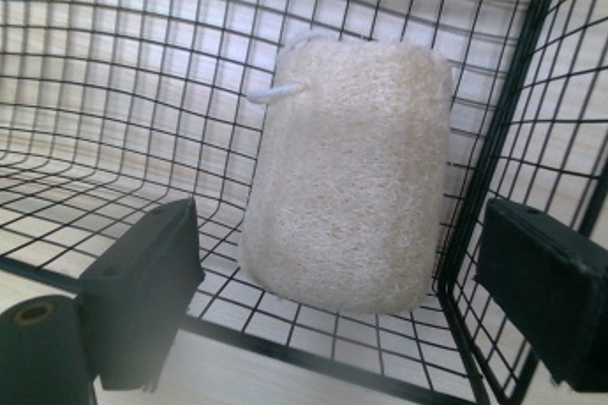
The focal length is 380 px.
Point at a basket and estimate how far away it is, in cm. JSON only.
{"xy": [97, 124], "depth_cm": 18.9}
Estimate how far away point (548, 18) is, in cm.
14.6
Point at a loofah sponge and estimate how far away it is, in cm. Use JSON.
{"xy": [337, 245], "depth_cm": 10.8}
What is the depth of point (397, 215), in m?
0.108
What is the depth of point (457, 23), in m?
0.153
